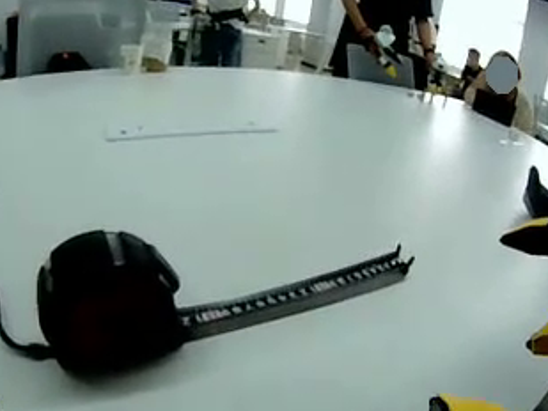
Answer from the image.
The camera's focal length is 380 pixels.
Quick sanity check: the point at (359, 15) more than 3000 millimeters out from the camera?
No
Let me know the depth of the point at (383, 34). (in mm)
1416 millimeters
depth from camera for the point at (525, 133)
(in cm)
153.7 centimeters
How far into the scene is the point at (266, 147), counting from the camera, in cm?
60.0 centimeters
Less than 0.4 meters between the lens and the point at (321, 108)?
No
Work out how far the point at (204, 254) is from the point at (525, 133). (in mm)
1837 millimeters
